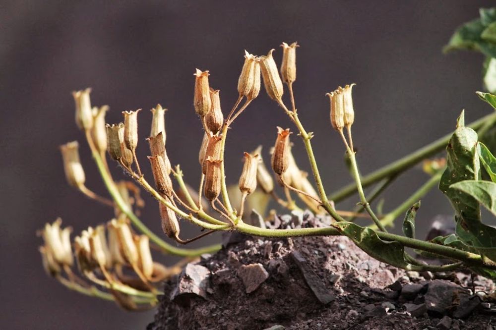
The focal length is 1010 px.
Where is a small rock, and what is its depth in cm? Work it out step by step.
Pixel: (312, 279)
Edges: (292, 251), (329, 302)
Size in pixels = √((329 − 292)² + (302 − 251)²) = 63 px
True size ≈ 1.9 cm
Depth = focal length × true size / size in pixels = 1010 × 1.9 / 63 = 30.5 cm
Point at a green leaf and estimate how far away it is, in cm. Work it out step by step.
Pixel: (462, 172)
Edges: (459, 121), (465, 220)
Size in pixels = √((465 − 459)² + (220 − 121)²) = 99 px
True size ≈ 2.7 cm
Depth = focal length × true size / size in pixels = 1010 × 2.7 / 99 = 27.5 cm
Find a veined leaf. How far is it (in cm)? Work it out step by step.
Pixel: (374, 244)
Edges: (335, 222), (409, 265)
Size in pixels = √((409 − 335)² + (265 − 222)²) = 86 px
True size ≈ 2.4 cm
Depth = focal length × true size / size in pixels = 1010 × 2.4 / 86 = 28.2 cm
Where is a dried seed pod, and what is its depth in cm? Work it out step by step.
Pixel: (271, 77)
Edges: (269, 50), (277, 100)
Size in pixels = √((277 − 269)² + (100 − 50)²) = 51 px
True size ≈ 1.5 cm
Depth = focal length × true size / size in pixels = 1010 × 1.5 / 51 = 29.7 cm
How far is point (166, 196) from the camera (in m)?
0.28
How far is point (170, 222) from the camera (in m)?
0.28
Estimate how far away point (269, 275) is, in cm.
30.9
